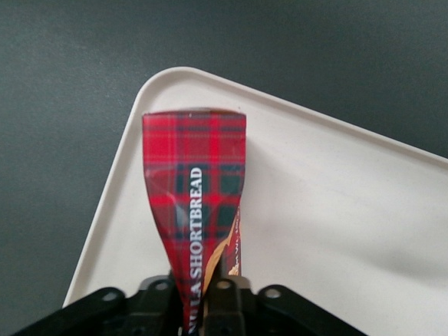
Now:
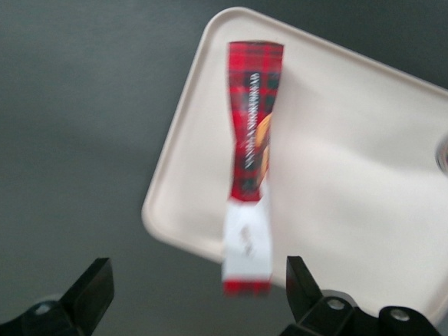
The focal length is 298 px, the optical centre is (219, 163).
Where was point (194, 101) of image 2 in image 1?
[124, 197]
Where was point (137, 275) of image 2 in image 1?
out of view
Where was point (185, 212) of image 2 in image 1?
out of view
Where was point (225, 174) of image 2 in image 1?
hidden
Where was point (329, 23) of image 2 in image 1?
[307, 87]
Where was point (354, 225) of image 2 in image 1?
out of view
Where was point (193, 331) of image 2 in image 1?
out of view
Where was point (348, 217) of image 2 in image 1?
out of view
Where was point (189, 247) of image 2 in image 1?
out of view
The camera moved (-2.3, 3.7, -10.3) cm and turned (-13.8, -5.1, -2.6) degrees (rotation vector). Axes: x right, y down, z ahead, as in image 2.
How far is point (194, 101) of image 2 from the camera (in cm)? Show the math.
In image 1: (124, 197)
Lens distortion: small
Corrected for the turn = (124, 197) rotated by (13.8, 5.1, 2.6) degrees = (153, 121)
Disparity in x = 153 - 194 = -41 px
Pixels from centre = 153 - 219 = -66 px
Depth = (focal length * move right - pixels from centre * move ahead) / disparity = (298 * (-2.3) - (-66) * (-10.3)) / (-41) = (-685.4 - 679.8) / (-41) = -1365.2 / (-41) = 33.3 cm
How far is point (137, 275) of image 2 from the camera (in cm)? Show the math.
In image 1: out of view, so can't triangulate
Depth ≈ 37.9 cm
